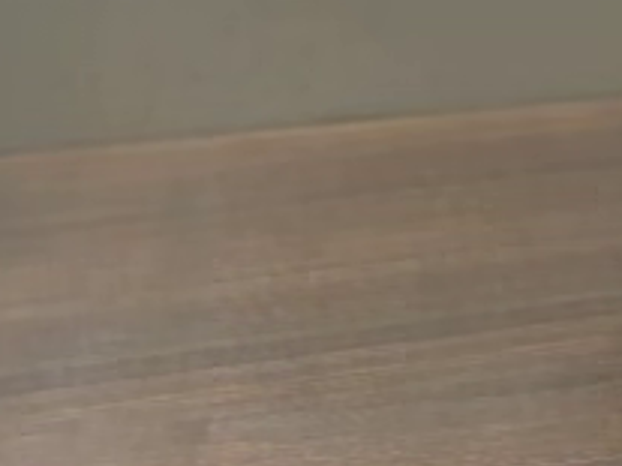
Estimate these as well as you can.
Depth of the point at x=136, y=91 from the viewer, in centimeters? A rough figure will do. About 63 centimeters from the camera.
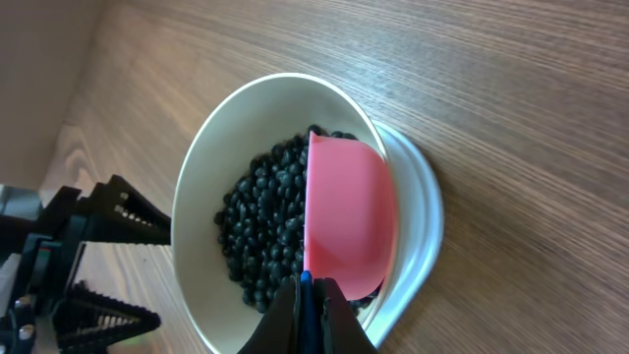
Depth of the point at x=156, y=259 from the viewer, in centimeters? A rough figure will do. About 43 centimeters from the camera.
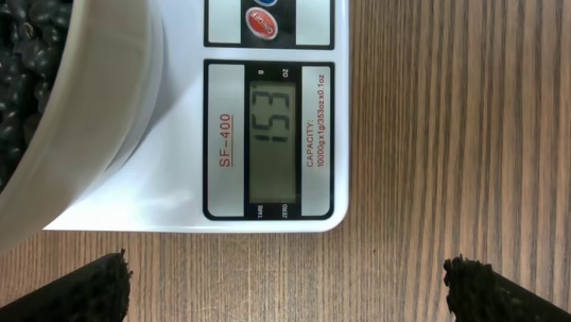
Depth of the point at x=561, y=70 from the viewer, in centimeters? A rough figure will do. About 16 centimeters from the camera.
